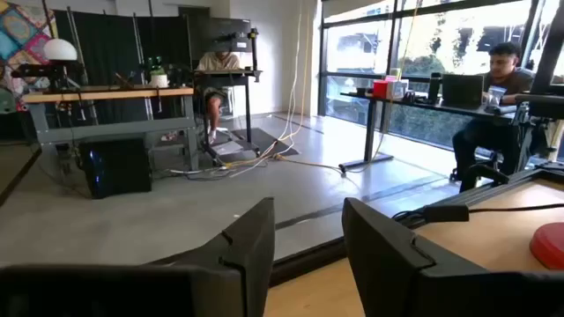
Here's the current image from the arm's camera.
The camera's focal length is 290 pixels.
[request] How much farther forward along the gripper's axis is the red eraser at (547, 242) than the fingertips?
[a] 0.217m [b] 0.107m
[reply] [a]
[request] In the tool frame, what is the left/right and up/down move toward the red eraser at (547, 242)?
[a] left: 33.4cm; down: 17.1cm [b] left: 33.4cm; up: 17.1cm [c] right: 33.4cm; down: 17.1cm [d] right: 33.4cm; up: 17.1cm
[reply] [c]
